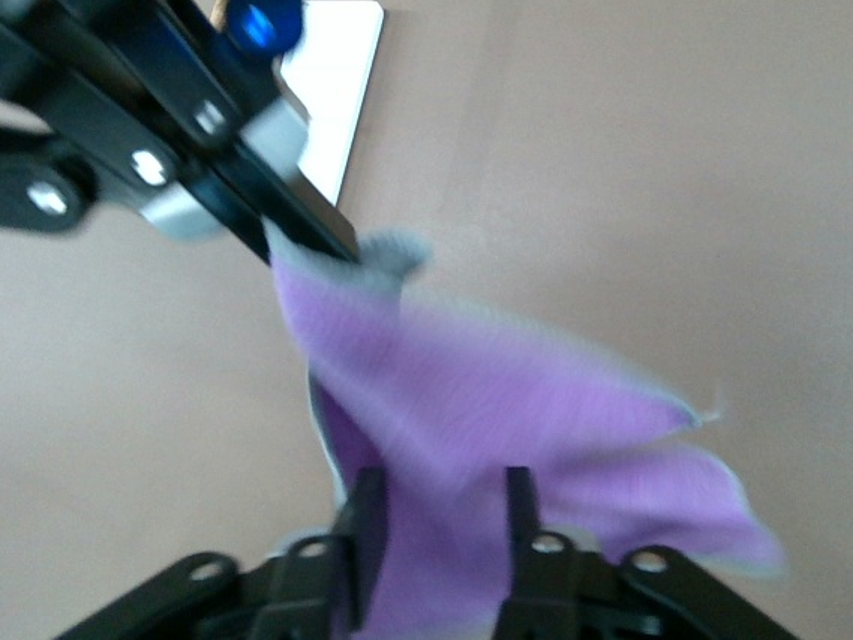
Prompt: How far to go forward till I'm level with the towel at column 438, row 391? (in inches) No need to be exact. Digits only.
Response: 1

